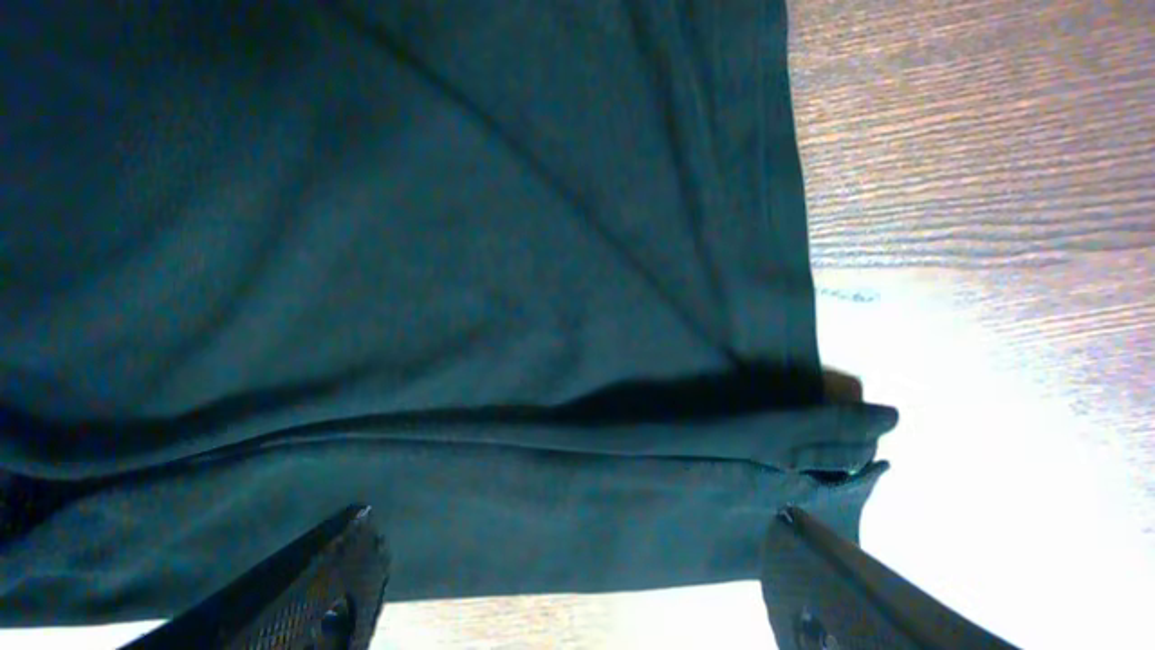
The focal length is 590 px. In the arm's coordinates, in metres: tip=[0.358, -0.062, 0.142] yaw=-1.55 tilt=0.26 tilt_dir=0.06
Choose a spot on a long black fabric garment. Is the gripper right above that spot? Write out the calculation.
Long black fabric garment: at (406, 282)
Spot straight below the gripper: (577, 345)
Gap right in the image: about -0.069 m
Gap up in the image: about 0.025 m
Image right, in the arm's axes = (cos(yaw), sin(yaw)) = (cos(-1.55), sin(-1.55)) = (0.021, -1.000)
Image up, in the arm's axes = (-sin(yaw), cos(yaw)) = (1.000, 0.021)
Move = gap right * image right + gap up * image up = -0.069 * (0.021, -1.000) + 0.025 * (1.000, 0.021) = (0.024, 0.070) m
Target = tip + move = (0.358, -0.062) + (0.024, 0.070) = (0.382, 0.008) m
Distance to move = sqrt(0.024^2 + 0.070^2) = 0.074 m
Lined up (within 0.02 m)? 0.074 >= 0.02, so no
